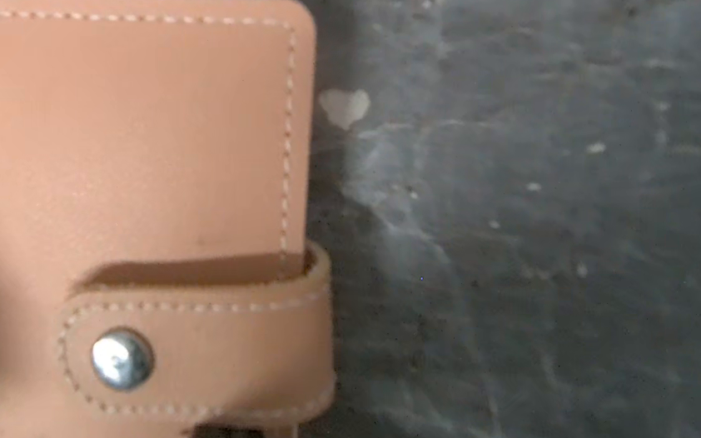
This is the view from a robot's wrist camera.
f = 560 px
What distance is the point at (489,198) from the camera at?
roughly 0.09 m
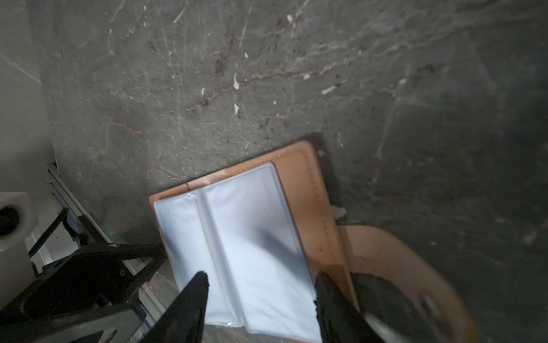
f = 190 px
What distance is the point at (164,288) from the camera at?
roughly 0.22 m
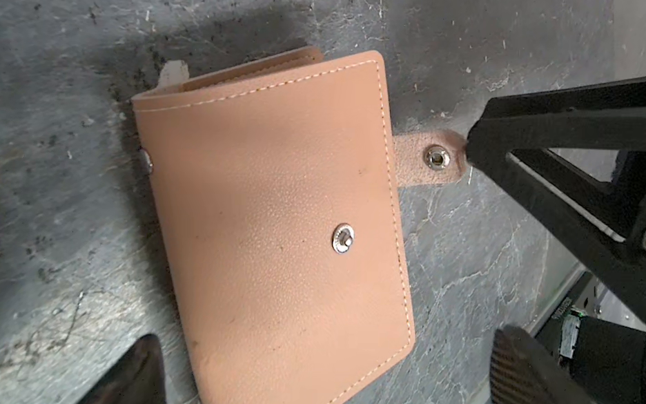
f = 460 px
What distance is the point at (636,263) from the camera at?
roughly 0.15 m
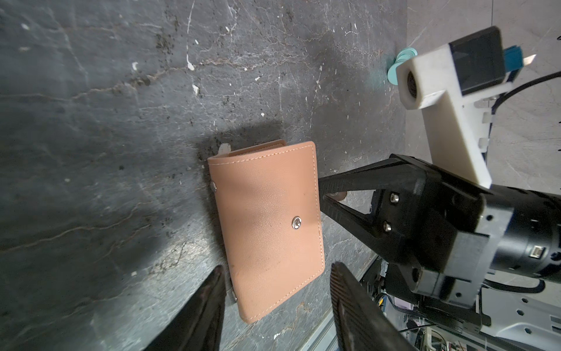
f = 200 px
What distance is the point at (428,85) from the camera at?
roughly 0.12 m
